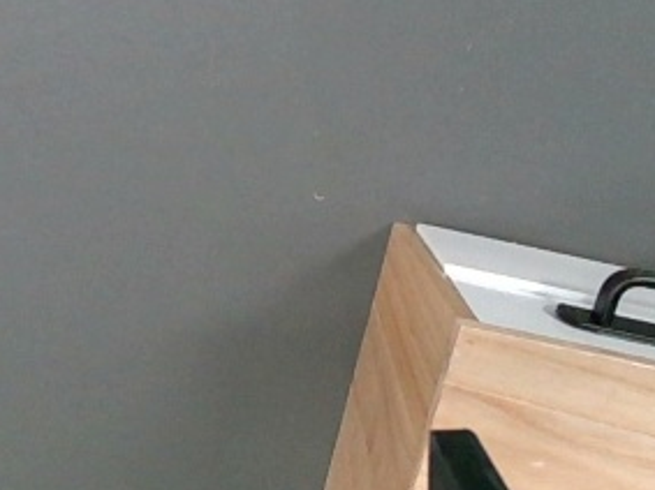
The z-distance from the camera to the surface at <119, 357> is 25.8 inches.
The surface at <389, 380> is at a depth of 22.2 inches.
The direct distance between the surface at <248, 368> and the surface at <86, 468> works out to 5.7 inches.
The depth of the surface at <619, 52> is 24.8 inches.
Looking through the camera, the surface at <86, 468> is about 26.6 inches away.
